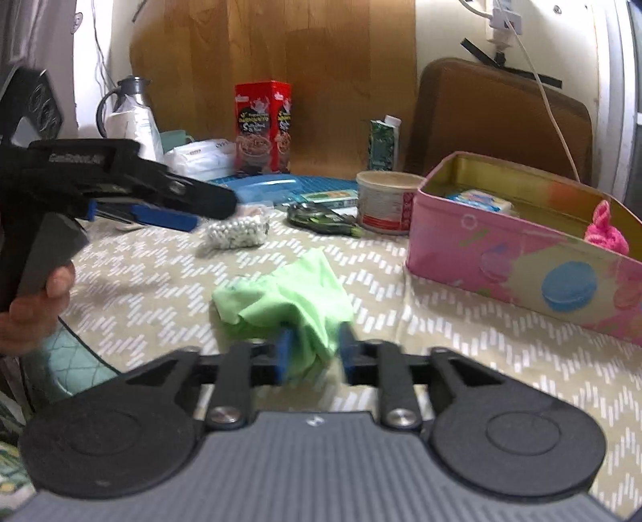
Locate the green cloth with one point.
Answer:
(289, 293)

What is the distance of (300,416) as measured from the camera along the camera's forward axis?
5.8cm

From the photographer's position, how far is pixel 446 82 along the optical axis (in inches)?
16.87

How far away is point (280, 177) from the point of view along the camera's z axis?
0.402m

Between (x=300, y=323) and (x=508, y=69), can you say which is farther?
(x=508, y=69)

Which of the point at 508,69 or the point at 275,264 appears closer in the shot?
the point at 275,264

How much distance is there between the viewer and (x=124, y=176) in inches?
3.65

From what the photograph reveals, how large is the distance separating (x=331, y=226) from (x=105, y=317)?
0.231 meters

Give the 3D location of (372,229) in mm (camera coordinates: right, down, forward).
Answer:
(59, -34, 318)

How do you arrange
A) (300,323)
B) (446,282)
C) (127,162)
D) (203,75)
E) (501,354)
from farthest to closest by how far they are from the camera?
(203,75) → (446,282) → (501,354) → (300,323) → (127,162)

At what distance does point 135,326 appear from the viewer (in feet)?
0.597

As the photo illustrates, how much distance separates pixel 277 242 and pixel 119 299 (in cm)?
16.0

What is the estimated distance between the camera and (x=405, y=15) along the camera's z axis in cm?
39.3

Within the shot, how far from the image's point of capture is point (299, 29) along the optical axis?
0.466 meters

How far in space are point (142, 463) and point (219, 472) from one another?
0.015 metres

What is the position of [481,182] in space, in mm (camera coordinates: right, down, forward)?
(271, -129, 429)

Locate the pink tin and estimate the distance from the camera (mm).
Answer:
(522,273), 186 mm

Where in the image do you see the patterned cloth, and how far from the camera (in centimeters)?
[481, 328], 18.0 centimeters

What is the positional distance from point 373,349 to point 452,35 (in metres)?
0.580

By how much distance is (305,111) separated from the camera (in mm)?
554
